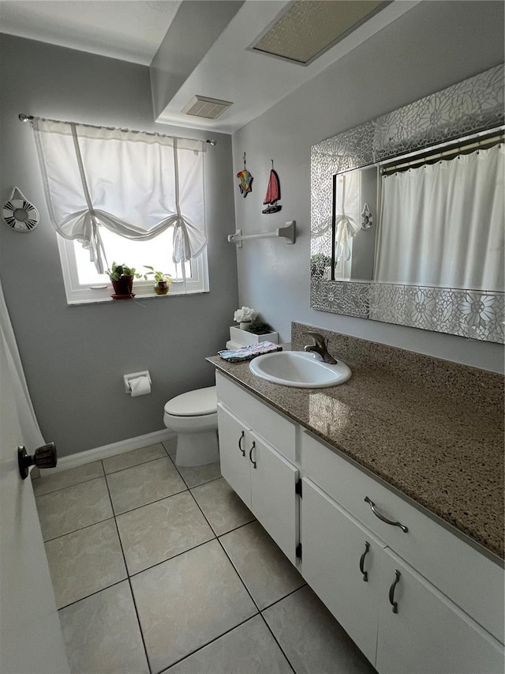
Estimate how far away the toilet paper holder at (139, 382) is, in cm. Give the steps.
Edge pixels: (124, 387), (151, 381)
Physical span ≈ 19.0 cm
Span in pixels = √((151 - 124)² + (387 - 381)²) = 28 px
Focal length ≈ 340 px
Distance = focal length · physical span / span in pixels = 340 · 19.0 / 28 = 230.7 cm
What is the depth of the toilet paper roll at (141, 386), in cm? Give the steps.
Edge pixels: (129, 386), (151, 386)
Physical span ≈ 15.2 cm
Span in pixels = 151 - 129 = 22 px
Distance = focal length · physical span / span in pixels = 340 · 15.2 / 22 = 234.9 cm
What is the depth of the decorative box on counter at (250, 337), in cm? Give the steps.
Edge pixels: (229, 337), (277, 332)
Physical span ≈ 32.8 cm
Span in pixels = √((277 - 229)² + (337 - 332)²) = 48 px
Distance = focal length · physical span / span in pixels = 340 · 32.8 / 48 = 232.3 cm
